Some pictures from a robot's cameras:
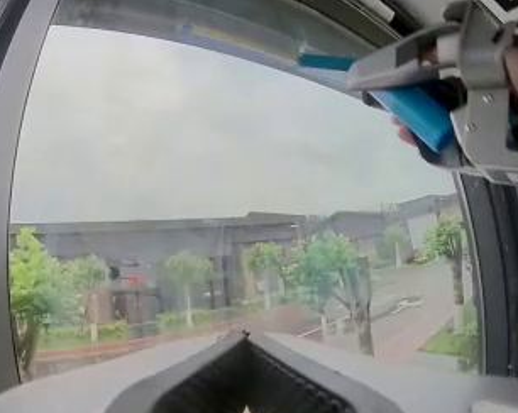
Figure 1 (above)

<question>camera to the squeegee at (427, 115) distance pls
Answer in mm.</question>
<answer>around 174mm</answer>
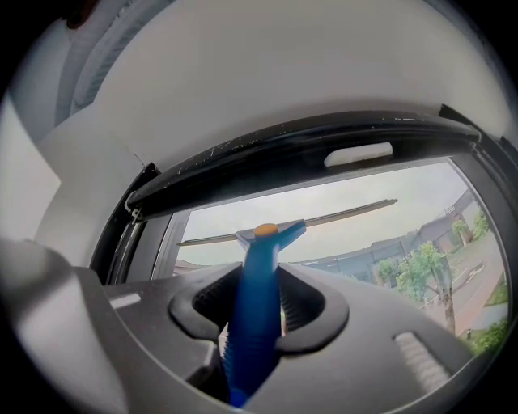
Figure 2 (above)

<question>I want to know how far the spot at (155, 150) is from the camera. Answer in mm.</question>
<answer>around 237mm</answer>
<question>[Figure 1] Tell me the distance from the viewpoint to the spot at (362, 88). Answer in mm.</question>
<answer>around 209mm</answer>
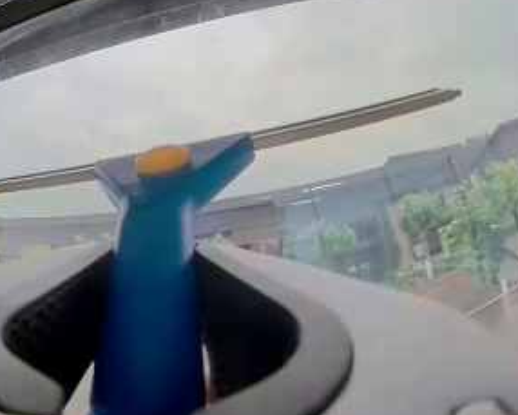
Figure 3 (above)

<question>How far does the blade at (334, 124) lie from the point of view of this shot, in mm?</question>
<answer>around 204mm</answer>
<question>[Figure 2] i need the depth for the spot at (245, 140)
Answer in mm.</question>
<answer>around 120mm</answer>
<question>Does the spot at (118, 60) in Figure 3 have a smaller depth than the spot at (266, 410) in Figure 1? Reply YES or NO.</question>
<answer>NO</answer>
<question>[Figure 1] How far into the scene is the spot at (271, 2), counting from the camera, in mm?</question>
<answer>around 321mm</answer>
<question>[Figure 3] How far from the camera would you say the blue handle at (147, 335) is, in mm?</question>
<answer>around 80mm</answer>
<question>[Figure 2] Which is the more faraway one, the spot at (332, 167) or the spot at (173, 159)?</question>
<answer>the spot at (173, 159)</answer>
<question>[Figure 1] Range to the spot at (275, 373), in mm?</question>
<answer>around 81mm</answer>
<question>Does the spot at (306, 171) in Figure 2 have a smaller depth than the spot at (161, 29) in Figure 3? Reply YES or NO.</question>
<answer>YES</answer>
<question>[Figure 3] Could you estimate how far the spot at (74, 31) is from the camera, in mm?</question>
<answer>around 188mm</answer>
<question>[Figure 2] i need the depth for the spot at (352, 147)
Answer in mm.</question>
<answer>around 90mm</answer>
